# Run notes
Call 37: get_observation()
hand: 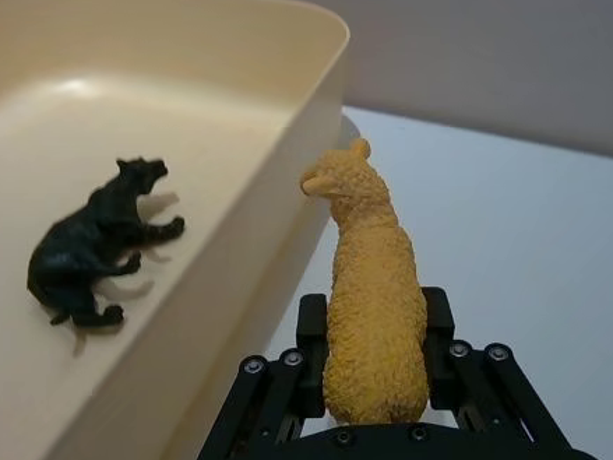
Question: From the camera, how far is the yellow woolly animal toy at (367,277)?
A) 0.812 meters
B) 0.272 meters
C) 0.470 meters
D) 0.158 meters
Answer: D

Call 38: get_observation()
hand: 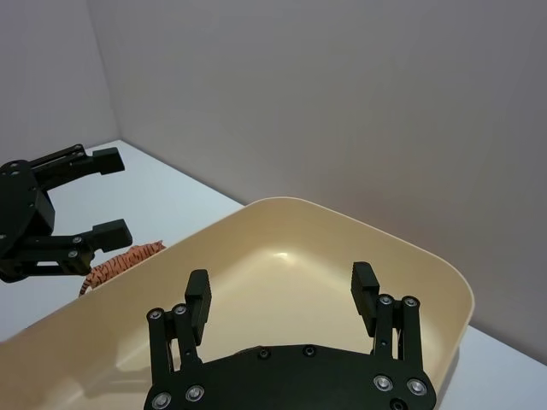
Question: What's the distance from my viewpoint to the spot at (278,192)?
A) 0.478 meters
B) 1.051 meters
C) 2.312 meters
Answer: A

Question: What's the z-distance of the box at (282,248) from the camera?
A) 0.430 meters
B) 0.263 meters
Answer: A

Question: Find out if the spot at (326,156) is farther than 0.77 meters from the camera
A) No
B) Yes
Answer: A

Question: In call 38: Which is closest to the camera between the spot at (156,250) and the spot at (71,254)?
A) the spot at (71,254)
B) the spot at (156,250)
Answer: A

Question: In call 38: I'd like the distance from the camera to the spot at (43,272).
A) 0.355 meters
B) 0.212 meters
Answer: B

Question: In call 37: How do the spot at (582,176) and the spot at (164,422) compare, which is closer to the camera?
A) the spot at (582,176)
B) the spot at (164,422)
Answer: B

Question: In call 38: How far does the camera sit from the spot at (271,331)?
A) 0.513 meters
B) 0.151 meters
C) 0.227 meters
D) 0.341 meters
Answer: D

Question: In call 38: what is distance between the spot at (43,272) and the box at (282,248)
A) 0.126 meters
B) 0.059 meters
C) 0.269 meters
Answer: C

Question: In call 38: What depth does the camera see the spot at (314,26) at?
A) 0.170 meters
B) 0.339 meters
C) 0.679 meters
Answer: B

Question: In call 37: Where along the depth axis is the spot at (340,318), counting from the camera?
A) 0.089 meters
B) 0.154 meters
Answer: B

